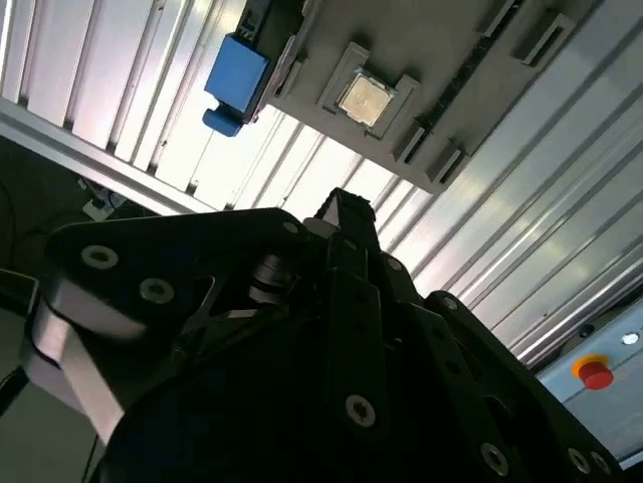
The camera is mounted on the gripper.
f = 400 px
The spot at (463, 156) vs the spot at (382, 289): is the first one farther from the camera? Yes
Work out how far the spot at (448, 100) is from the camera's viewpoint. Close to 0.305 metres.
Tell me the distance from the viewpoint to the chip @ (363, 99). It's roughly 0.312 metres from the lens.
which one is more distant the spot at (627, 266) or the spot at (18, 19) The spot at (627, 266), I'd say.
